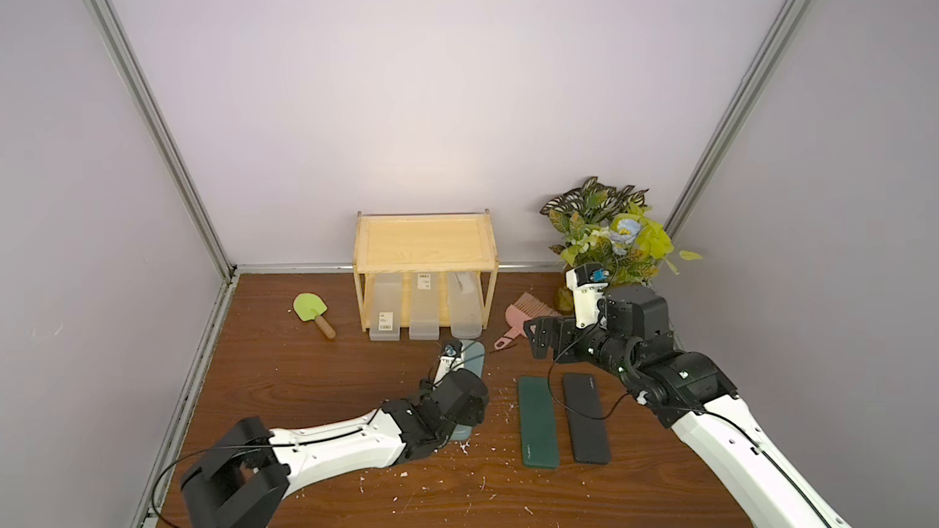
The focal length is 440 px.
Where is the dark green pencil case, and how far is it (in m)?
(538, 431), 0.903 m
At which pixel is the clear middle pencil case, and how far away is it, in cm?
(424, 289), 113.4 cm
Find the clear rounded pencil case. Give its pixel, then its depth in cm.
(464, 289), 114.6 cm
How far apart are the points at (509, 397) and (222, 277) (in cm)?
85.4
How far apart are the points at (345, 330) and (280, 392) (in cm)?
21.0
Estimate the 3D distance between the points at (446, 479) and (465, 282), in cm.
49.6
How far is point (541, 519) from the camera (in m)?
0.820
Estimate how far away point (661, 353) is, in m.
0.536
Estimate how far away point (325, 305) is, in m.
1.148
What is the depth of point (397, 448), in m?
0.572
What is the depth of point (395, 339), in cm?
105.4
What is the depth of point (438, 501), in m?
0.840
